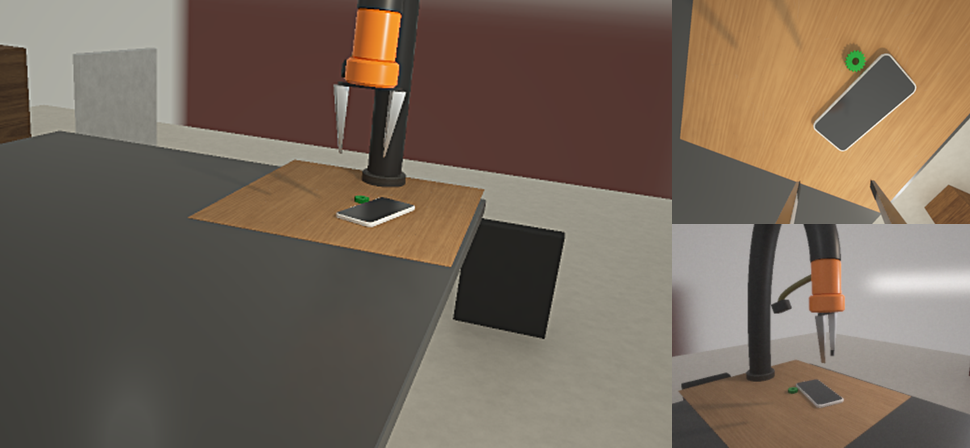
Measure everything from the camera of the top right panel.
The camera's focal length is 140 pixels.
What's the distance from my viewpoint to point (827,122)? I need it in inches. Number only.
9.1

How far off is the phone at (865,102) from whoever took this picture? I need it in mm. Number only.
217

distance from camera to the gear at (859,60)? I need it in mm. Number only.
199

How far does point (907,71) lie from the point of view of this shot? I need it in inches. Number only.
8.2

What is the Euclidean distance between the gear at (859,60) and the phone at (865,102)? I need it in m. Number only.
0.060

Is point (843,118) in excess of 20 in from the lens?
No

